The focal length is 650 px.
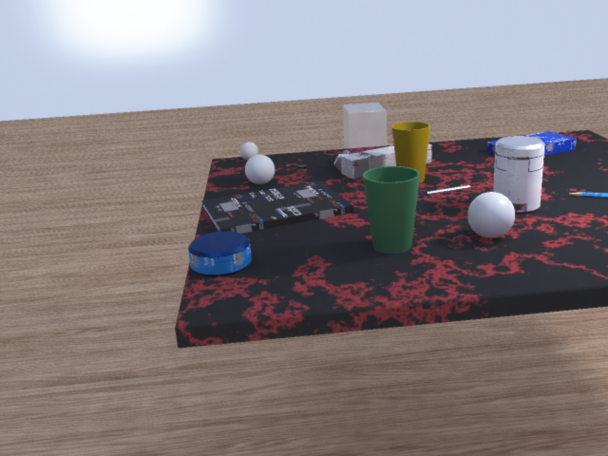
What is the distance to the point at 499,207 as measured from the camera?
2.970 ft

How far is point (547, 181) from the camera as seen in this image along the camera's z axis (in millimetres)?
1163

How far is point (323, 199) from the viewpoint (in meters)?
1.107

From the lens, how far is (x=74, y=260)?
2.552 meters

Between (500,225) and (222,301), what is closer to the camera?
(222,301)

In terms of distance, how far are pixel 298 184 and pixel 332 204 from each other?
0.433ft

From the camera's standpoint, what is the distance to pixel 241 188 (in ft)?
4.056

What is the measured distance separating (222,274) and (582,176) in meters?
0.709

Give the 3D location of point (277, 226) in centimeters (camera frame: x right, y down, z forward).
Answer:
(-4.2, -0.2, 104.0)

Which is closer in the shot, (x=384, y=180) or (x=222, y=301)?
(x=222, y=301)

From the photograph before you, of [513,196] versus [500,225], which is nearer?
[500,225]

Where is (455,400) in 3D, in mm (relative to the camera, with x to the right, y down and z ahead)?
(372, 423, 1588)

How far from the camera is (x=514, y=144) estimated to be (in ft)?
3.271

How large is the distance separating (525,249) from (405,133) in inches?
13.77

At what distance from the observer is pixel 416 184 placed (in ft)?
2.896

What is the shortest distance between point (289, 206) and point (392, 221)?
246mm

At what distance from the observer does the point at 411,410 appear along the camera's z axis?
1563 mm

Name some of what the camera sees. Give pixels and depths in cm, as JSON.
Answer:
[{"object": "ball", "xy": [491, 215], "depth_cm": 90.5}, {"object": "can", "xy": [219, 254], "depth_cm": 86.7}, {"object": "book", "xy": [275, 207], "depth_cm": 108.6}, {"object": "pencil", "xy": [599, 195], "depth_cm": 106.5}]
